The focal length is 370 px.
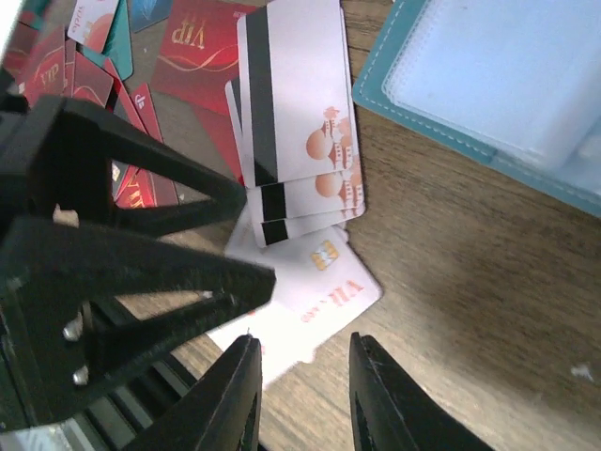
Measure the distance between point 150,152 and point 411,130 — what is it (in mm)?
101

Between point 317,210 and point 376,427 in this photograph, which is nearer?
point 376,427

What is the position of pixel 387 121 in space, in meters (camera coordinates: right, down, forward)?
(0.035, -0.040, 0.142)

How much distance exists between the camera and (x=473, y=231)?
0.409 feet

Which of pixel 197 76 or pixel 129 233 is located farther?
pixel 197 76

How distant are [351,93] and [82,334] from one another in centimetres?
12.6

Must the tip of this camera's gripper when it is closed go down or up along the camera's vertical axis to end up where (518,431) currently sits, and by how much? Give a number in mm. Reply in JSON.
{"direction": "down", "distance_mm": 32}

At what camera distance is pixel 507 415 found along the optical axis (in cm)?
11.8

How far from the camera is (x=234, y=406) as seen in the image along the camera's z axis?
0.230 ft

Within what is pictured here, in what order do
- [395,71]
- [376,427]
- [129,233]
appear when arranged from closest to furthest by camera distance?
[376,427]
[129,233]
[395,71]

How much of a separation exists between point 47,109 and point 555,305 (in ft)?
0.60

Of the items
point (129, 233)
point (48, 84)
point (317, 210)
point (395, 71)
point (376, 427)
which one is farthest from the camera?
point (48, 84)

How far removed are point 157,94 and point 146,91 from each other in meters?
0.01

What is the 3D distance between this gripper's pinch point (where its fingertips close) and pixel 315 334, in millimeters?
63

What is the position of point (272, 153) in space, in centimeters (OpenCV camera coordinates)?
(-1.2, -3.3, 16.8)

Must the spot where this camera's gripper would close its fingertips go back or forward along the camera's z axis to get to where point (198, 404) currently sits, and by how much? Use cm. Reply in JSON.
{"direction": "back", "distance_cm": 3.5}

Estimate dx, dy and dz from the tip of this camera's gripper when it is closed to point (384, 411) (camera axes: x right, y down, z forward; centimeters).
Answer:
(1.4, -0.1, -3.0)

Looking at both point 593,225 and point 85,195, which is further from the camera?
point 85,195

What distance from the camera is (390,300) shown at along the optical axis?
0.458ft

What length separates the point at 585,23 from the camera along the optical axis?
0.325 feet

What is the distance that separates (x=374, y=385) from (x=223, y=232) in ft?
0.43

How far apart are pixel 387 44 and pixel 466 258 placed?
83mm

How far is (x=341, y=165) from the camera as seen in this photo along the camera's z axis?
0.15 metres

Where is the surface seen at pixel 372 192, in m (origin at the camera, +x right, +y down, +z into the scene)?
(0.029, -0.013, 0.145)

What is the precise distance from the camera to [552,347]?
0.11m

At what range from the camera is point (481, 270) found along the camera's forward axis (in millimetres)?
123

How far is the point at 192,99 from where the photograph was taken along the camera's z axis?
0.20 meters
